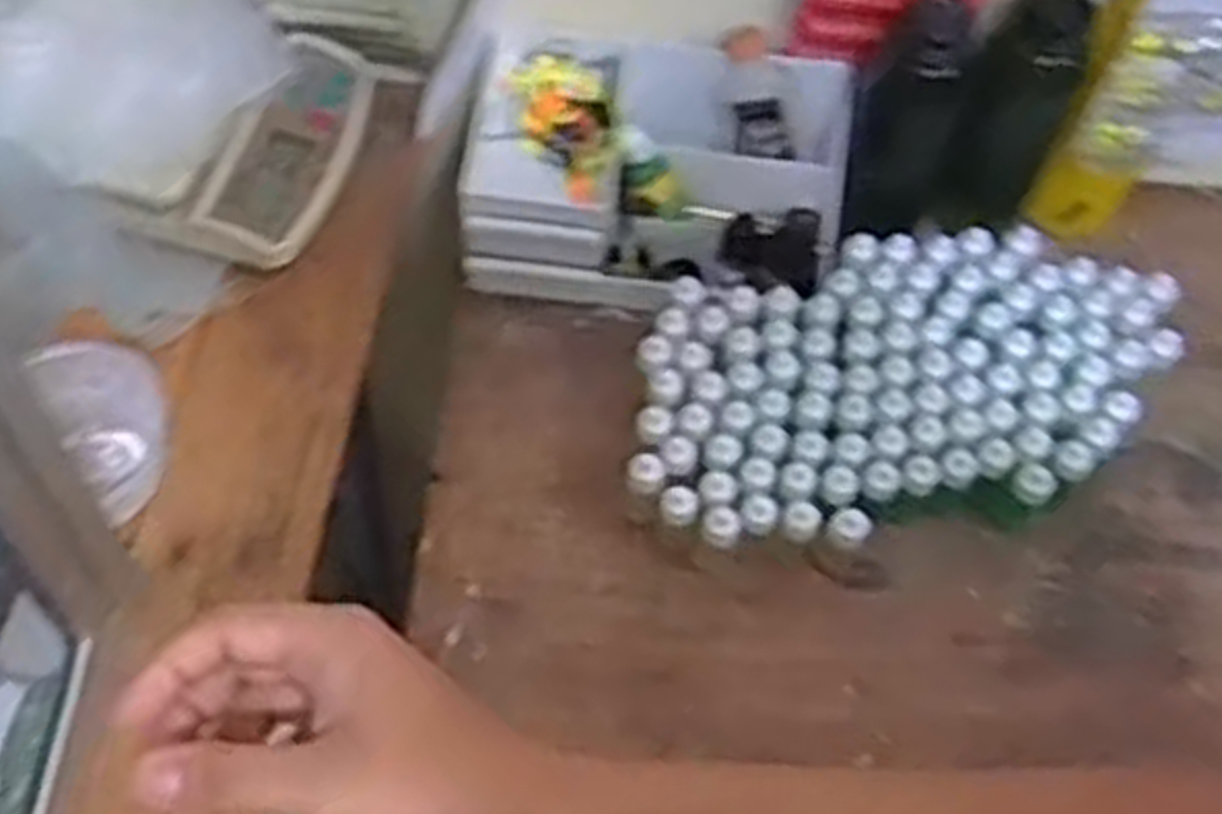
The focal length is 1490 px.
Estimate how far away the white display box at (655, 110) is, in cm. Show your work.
Edges: (460, 176), (846, 176)
True size ≈ 24.4 cm
Apparent size = 846 - 460 = 386 px
Distance = focal length × true size / apparent size = 1490 × 24.4 / 386 = 94.2 cm
